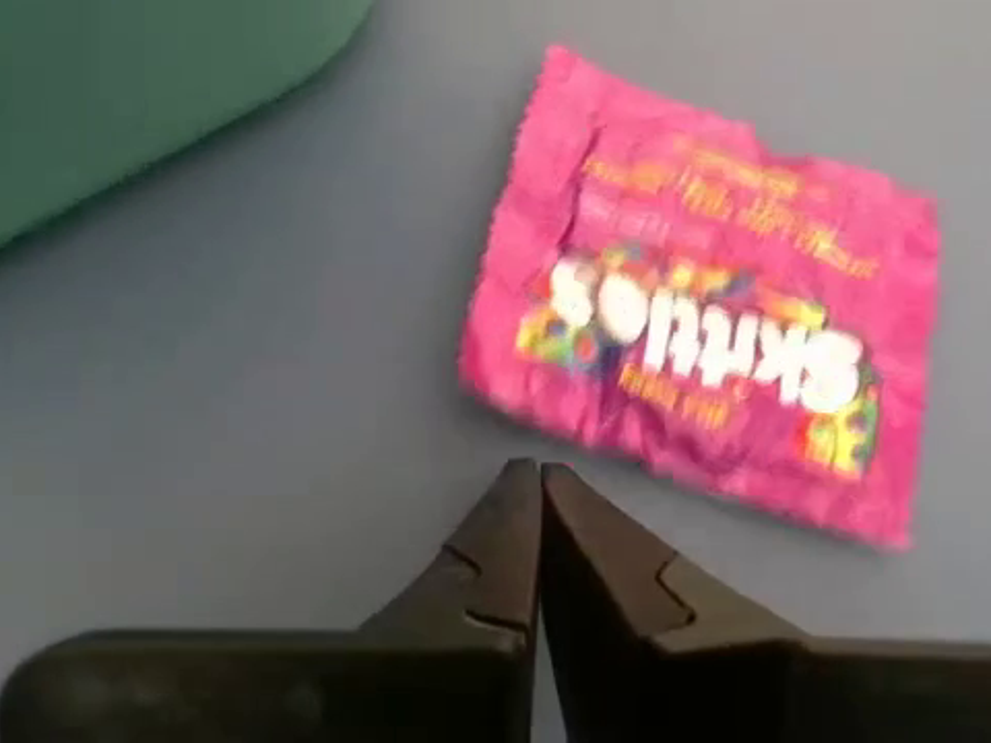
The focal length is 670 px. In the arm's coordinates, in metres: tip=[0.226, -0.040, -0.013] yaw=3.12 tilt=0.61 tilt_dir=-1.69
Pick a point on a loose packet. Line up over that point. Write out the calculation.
Loose packet: at (529, 413)
Where the gripper would land: (545, 488)
Gap right in the image ≈ -0.003 m
Gap up in the image ≈ 0.011 m
Image right, in the arm's axes = (cos(yaw), sin(yaw)) = (cos(3.12), sin(3.12)) = (-1.000, 0.022)
Image up, in the arm's axes = (-sin(yaw), cos(yaw)) = (-0.022, -1.000)
Move = gap right * image right + gap up * image up = -0.003 * (-1.000, 0.022) + 0.011 * (-0.022, -1.000) = (0.003, -0.011) m
Goal = tip + move = (0.226, -0.040) + (0.003, -0.011) = (0.229, -0.051) m
Length of the move = sqrt(0.003^2 + (-0.011)^2) = 0.011 m
Lined up before the move (within 0.02 m)? 0.011 < 0.02, so yes
